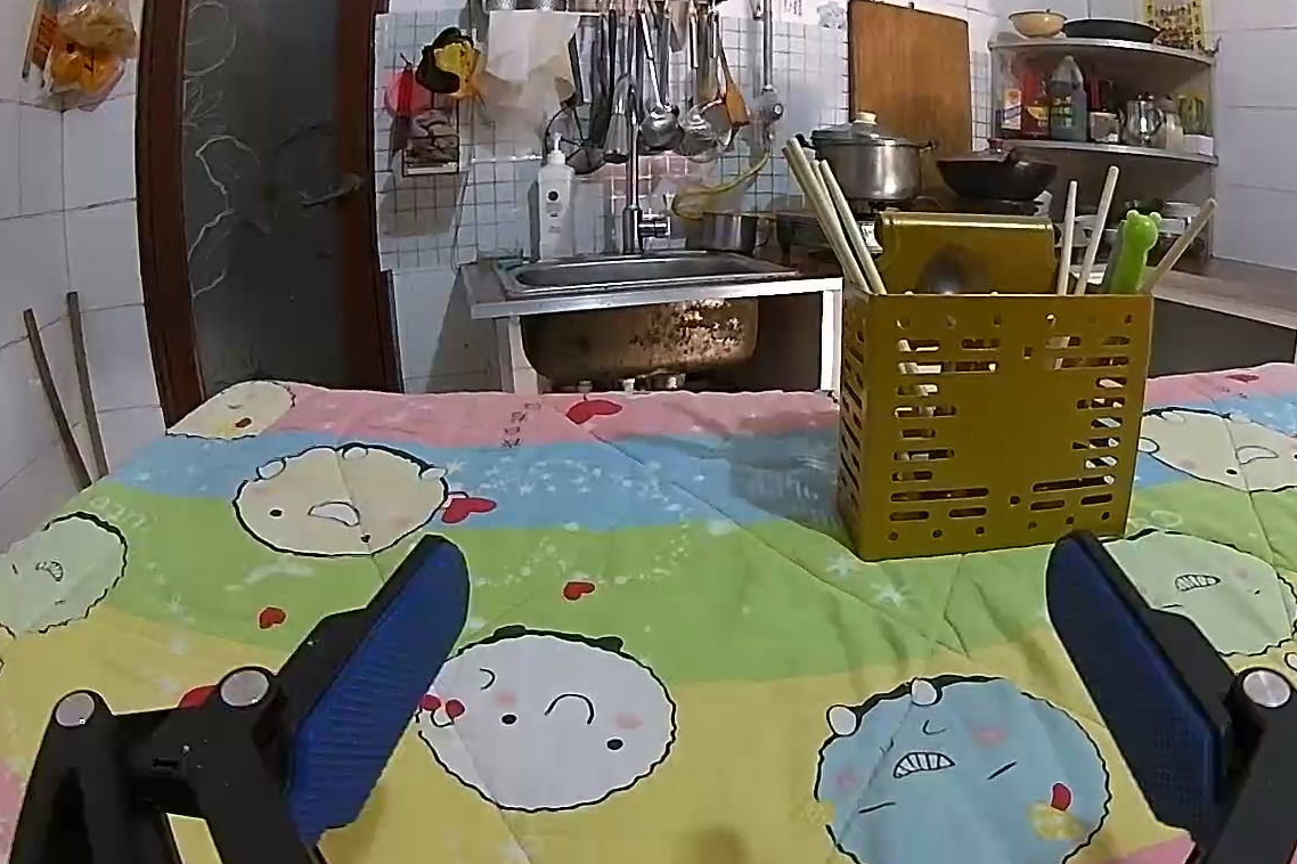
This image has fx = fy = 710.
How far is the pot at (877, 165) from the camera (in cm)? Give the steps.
Real size ≈ 25.4 cm
Edges: (814, 132), (919, 187)
Size in the image = √((919 − 814)² + (187 − 132)²) = 119 px
Depth = focal length × real size ÷ size in the image = 710 × 25.4 ÷ 119 = 151.5 cm
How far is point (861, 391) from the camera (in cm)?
32.9
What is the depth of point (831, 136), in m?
1.444
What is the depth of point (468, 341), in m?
1.548
